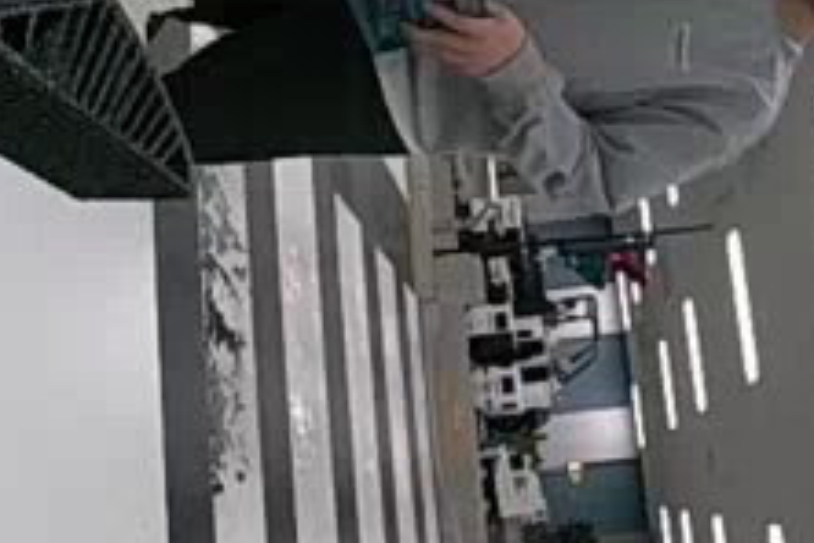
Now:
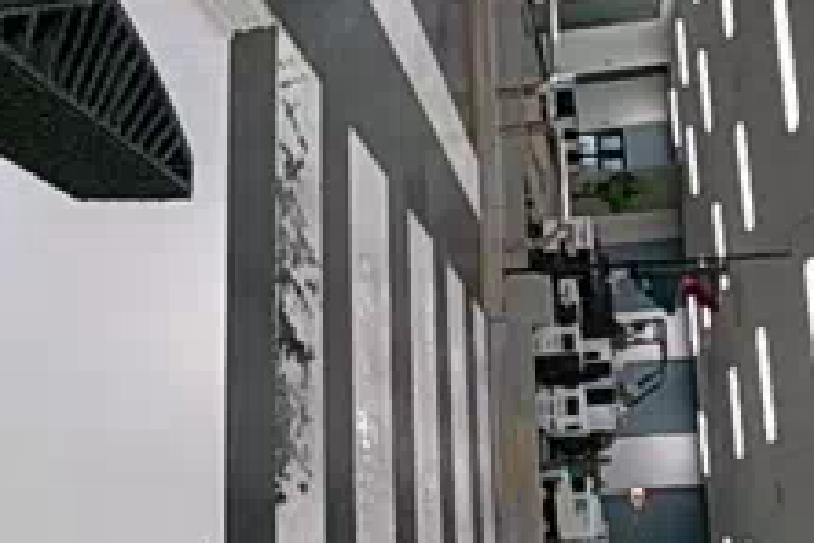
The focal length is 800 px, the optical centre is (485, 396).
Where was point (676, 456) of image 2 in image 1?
[612, 430]
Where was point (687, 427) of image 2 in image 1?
[621, 401]
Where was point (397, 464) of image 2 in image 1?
[335, 449]
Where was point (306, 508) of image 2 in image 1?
[244, 496]
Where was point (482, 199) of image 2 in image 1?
[408, 181]
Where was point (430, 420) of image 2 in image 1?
[366, 404]
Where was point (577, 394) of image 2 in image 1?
[512, 372]
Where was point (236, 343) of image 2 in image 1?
[163, 332]
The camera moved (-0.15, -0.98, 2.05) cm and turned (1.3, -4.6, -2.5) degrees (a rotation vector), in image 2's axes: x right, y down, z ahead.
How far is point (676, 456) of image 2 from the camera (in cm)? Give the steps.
In image 1: (612, 430)
Lens distortion: small
With the camera's turn undone = (612, 430) rotated by (-1.3, 4.6, 2.5) degrees = (677, 456)
Shift in x = 677 - 676 = 1 px, too small to triangulate
Estimated depth: about 1514.9 cm
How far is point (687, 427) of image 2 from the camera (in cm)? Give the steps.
In image 1: (621, 401)
Lens distortion: small
With the camera's turn undone = (621, 401) rotated by (-1.3, 4.6, 2.5) degrees = (687, 427)
Shift in x = 687 - 687 = 0 px, too small to triangulate
Estimated depth: about 1511.6 cm
